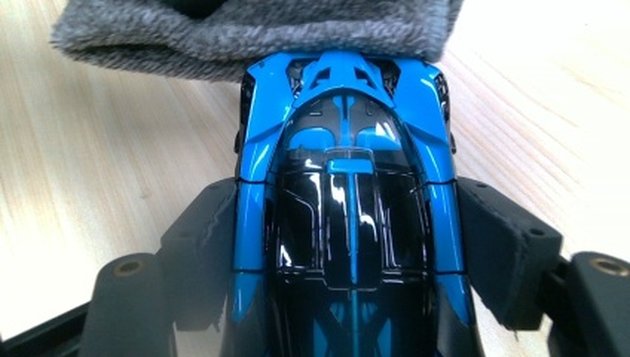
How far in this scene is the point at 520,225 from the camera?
6.4 centimetres

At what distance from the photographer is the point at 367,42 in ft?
0.314

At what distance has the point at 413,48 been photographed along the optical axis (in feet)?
0.309

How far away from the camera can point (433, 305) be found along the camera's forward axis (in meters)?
0.074

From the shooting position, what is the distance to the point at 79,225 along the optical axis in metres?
0.162

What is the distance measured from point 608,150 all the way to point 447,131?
15.4 centimetres

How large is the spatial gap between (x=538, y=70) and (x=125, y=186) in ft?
0.841

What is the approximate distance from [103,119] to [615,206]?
284 millimetres

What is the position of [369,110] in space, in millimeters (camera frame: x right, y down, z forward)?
(15, -18, 88)

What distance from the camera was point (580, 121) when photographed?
18.4 centimetres

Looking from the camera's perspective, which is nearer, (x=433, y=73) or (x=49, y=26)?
(x=433, y=73)

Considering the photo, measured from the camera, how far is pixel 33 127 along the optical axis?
0.635 feet

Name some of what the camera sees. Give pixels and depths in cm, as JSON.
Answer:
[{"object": "cloth", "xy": [245, 34], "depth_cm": 11.7}]

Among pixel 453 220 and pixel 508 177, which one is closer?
pixel 453 220

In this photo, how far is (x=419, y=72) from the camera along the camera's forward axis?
9.2 centimetres

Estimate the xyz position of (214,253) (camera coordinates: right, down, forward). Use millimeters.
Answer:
(-21, 16, 67)

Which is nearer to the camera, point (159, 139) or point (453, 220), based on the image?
point (453, 220)

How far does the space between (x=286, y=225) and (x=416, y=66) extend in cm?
5.9
